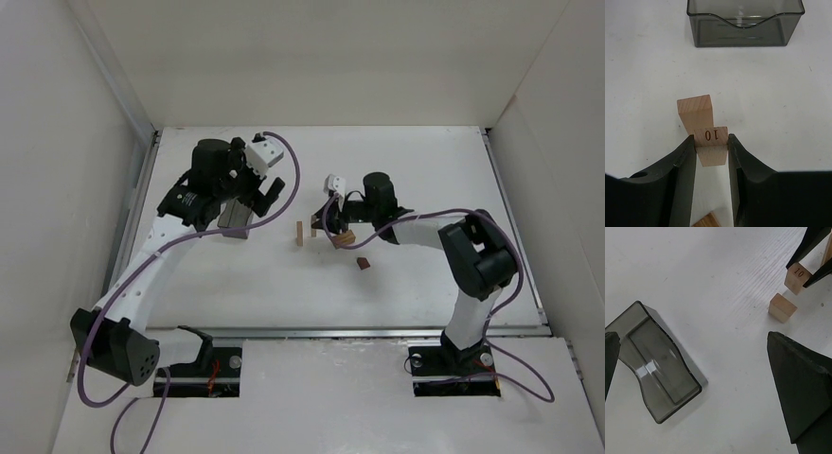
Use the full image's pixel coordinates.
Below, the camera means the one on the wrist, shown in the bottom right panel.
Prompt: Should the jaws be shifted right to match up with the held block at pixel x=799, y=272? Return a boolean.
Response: True

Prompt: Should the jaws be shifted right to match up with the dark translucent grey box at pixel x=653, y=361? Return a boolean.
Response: False

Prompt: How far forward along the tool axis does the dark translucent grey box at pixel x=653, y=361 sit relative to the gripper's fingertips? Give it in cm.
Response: 11.4 centimetres

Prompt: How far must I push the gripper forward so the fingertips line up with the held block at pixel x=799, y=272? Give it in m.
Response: 0.129 metres

